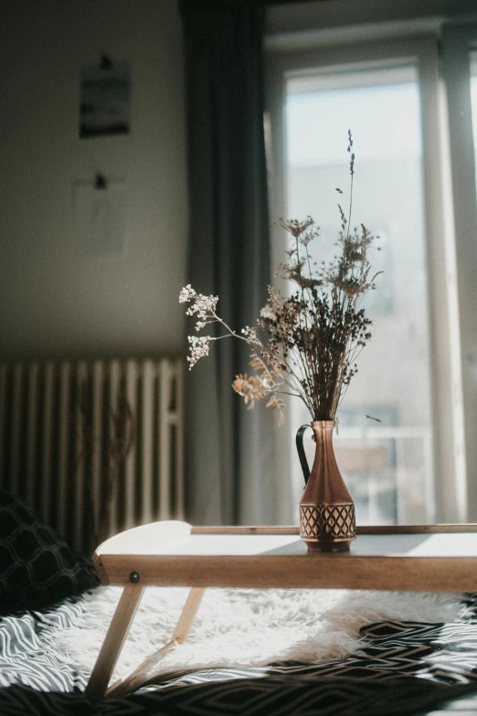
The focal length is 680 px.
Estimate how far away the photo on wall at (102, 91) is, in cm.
273.6
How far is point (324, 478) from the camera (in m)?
1.160
